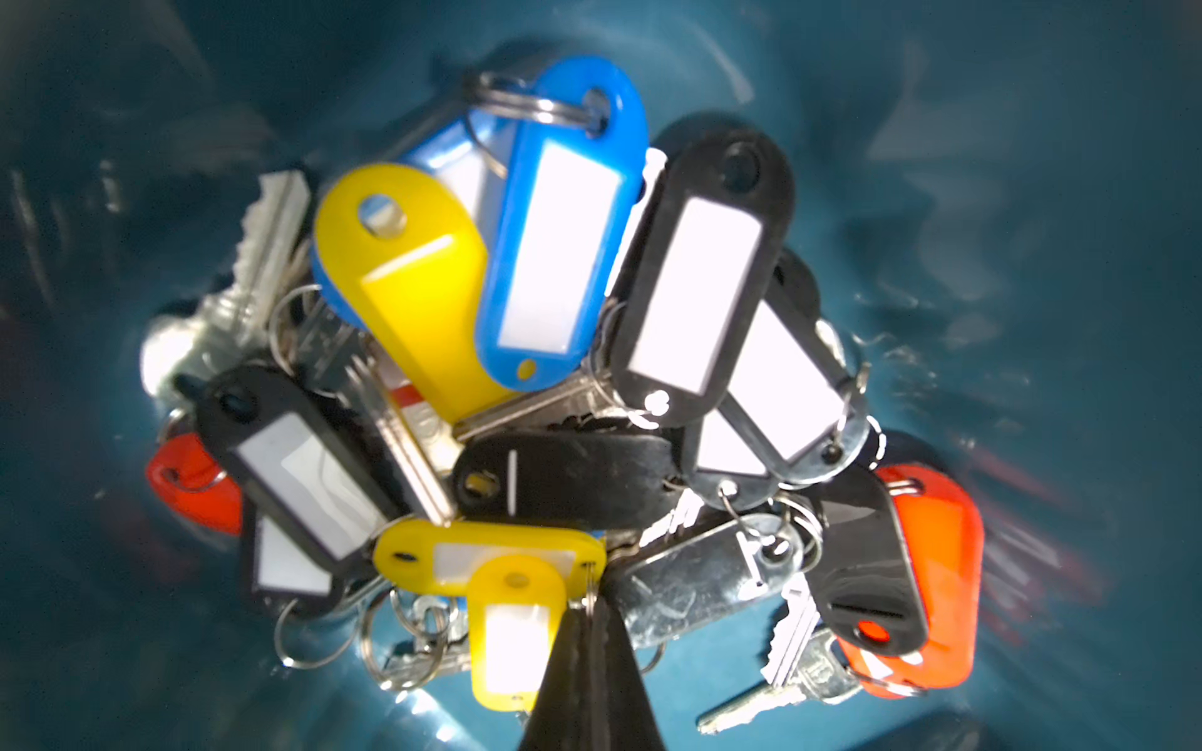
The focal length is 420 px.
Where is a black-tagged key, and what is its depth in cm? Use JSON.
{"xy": [724, 209], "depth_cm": 6.9}
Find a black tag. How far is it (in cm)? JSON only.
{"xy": [570, 478], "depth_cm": 8.5}
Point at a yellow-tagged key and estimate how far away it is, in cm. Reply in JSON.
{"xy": [402, 254], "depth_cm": 6.1}
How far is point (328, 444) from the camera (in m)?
0.083
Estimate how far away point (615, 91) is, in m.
0.061
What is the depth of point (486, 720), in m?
0.120
